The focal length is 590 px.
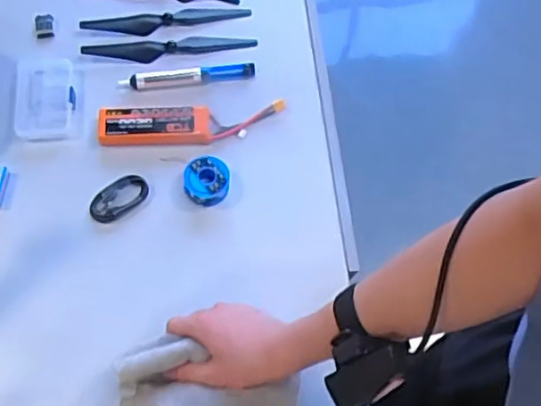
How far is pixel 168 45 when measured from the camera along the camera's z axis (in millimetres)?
780

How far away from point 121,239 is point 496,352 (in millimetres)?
426

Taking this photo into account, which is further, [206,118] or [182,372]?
[206,118]

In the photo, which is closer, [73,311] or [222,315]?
[222,315]

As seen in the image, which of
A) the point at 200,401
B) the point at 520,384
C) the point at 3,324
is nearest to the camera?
the point at 520,384

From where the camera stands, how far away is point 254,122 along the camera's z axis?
0.759 meters

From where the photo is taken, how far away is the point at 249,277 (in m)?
0.702

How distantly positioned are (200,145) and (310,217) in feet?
0.542

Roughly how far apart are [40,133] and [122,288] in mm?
221

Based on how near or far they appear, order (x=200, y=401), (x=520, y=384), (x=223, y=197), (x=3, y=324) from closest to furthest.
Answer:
(x=520, y=384) → (x=200, y=401) → (x=3, y=324) → (x=223, y=197)

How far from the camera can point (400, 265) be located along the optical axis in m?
0.454

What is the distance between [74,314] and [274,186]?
281mm

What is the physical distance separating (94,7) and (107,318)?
1.394 feet

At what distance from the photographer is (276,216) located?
2.382 feet

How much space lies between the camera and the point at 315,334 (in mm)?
515

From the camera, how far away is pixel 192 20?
2.638 feet

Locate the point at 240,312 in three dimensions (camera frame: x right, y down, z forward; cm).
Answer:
(-2.9, 10.5, 56.8)

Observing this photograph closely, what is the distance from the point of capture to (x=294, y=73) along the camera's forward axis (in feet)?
2.590

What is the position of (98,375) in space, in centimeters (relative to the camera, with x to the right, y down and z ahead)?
(-18.9, 18.9, 64.3)

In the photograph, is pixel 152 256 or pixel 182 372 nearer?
pixel 182 372

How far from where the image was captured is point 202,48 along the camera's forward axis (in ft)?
2.584

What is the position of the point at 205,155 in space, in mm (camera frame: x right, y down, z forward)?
(-81, -58, 719)

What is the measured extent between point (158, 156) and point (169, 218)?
0.269ft
